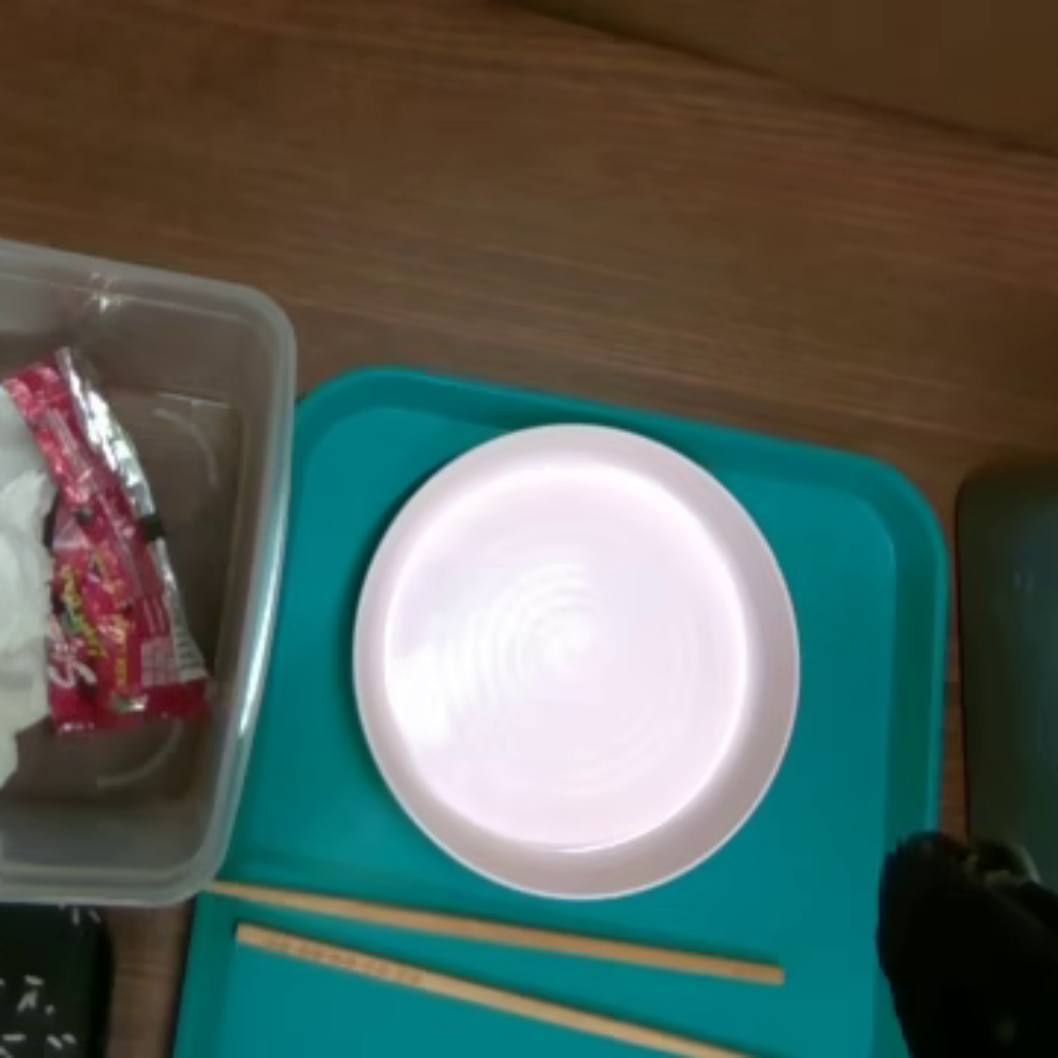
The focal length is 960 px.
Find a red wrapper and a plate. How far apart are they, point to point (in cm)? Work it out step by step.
Red wrapper: pixel (121, 650), depth ≈ 35.3 cm
Plate: pixel (574, 621), depth ≈ 40.0 cm
Difference in the image plane ≈ 17.5 cm
Depth difference = 40.0 − 35.3 = 4.7 cm
Total distance = √(difference in the image plane² + depth difference²) = √(17.5² + 4.7²) = 18.1 cm
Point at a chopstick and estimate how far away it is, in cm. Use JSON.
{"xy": [436, 924], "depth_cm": 37.2}
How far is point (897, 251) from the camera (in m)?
0.467
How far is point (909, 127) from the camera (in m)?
0.479
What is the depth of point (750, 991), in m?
0.397
